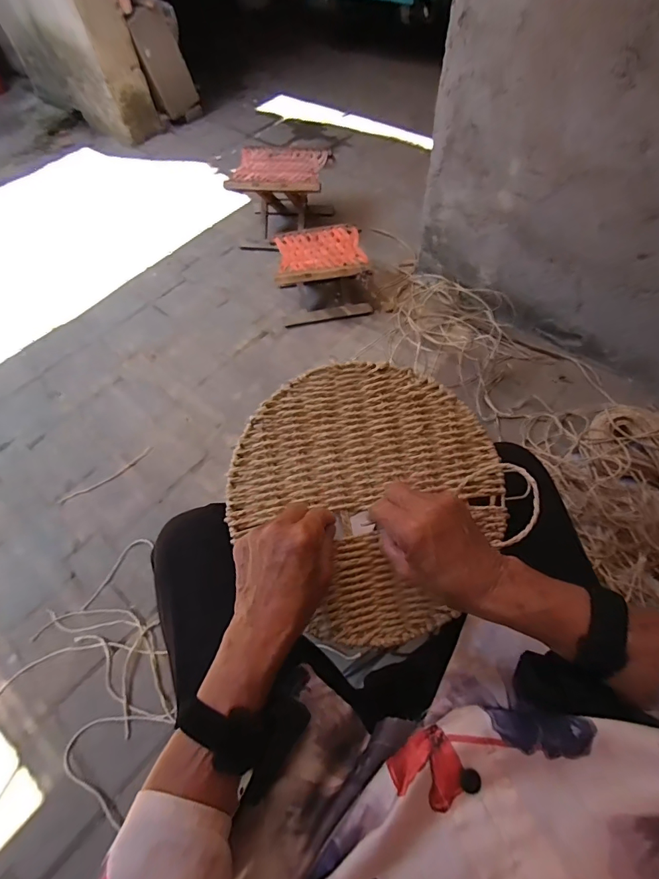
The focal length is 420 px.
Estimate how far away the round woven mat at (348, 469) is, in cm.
43.1
